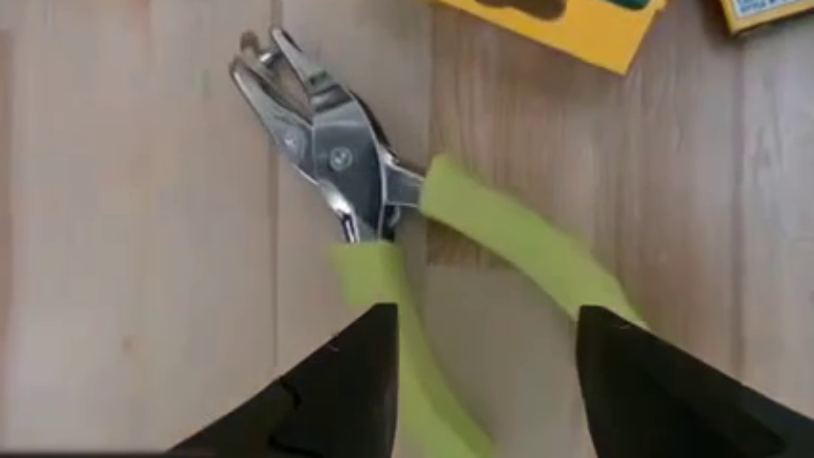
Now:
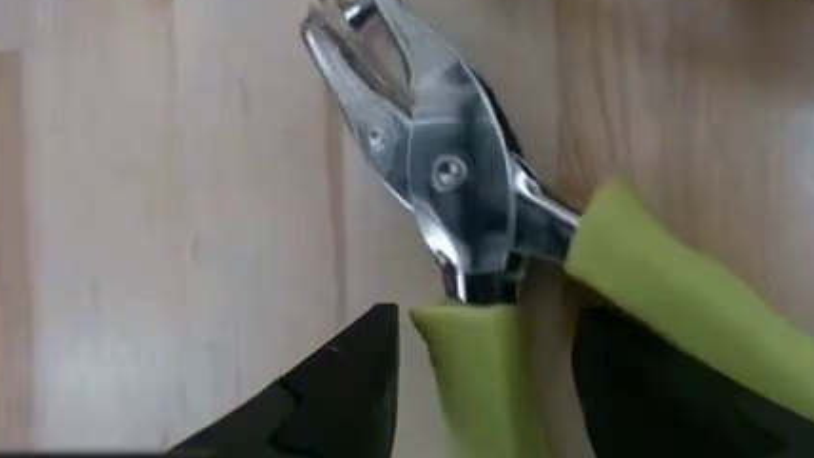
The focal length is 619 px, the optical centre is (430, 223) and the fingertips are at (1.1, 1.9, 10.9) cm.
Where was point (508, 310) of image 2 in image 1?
[388, 245]
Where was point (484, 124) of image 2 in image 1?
[361, 126]
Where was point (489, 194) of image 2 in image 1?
[368, 170]
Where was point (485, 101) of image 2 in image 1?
[362, 113]
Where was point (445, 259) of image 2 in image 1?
[343, 214]
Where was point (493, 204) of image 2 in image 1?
[371, 176]
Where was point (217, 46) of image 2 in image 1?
[185, 42]
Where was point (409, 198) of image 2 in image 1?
[315, 177]
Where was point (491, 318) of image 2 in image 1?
[377, 251]
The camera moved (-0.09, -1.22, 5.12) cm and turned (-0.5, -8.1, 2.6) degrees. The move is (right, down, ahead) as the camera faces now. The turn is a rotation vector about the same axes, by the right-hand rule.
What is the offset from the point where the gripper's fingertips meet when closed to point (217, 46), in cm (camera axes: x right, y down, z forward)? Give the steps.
Match in image 1: (185, 42)
Lens distortion: small
Without the rotation = (185, 42) rotated by (0.5, 8.1, -2.6) degrees = (273, 53)
Shift in x = 273 - 217 = 56 px
Pixels from centre = 273 - 430 = -157 px
Depth = (focal length × move right - pixels from centre × move ahead) / shift = (619 × (-0.09) - (-157) × 5.12) / 56 = (-55.71 - (-803.84)) / 56 = 748.13 / 56 = 13.4 cm
Right of the camera = (x - centre x) × depth / focal length = (217 - 430) × 13.4 / 619 = -4.6 cm
Down from the camera = (y - centre y) × depth / focal length = (46 - 223) × 13.4 / 619 = -3.8 cm
From the fingertips = (right, down, depth) - fingertips = (-4.6, -3.8, 13.4) - (1.1, 1.9, 10.9) = (-5.7, -5.7, 2.5) cm
Would closing now pinch that exact spot? no
